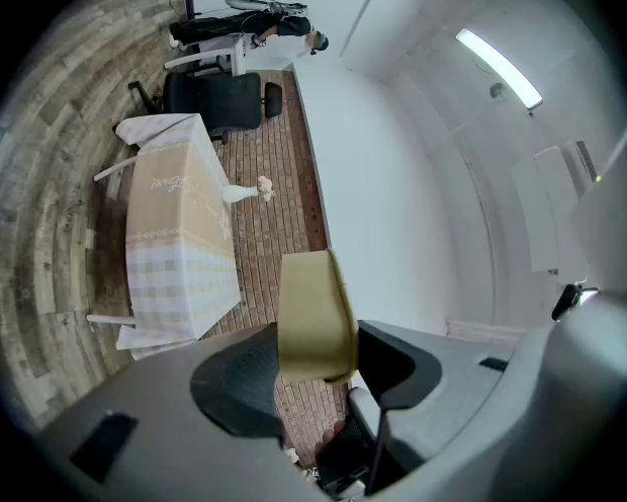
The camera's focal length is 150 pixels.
the spot at (x=432, y=329) depth value: 1322 millimetres
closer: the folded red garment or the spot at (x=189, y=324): Not in this picture
camera range to the spot at (x=283, y=320): 103 millimetres
yellow container position in the image: (x=312, y=309)
